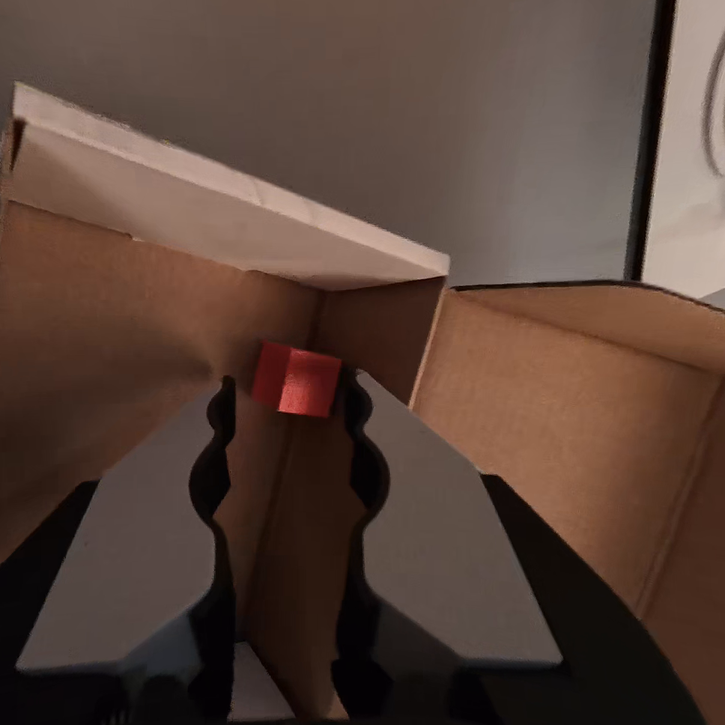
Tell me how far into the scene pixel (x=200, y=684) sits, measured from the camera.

151 mm

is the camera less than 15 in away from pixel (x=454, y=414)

yes

